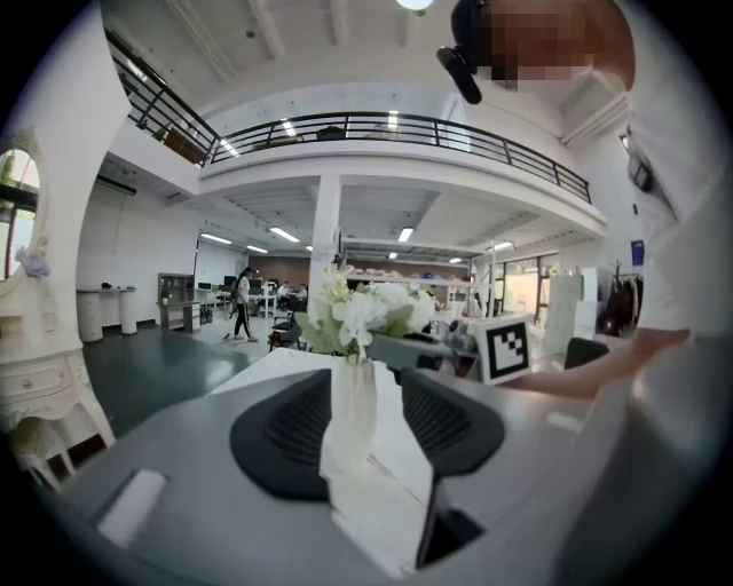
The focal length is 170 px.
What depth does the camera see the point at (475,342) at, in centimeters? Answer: 15.9 centimeters.
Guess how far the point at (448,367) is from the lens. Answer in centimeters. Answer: 16.3 centimeters.
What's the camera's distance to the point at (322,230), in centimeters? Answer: 185.6 centimeters.
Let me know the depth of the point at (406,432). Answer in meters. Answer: 0.313 meters.
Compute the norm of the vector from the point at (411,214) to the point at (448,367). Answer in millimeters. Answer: 3728 millimeters.
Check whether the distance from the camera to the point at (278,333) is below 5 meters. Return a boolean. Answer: True
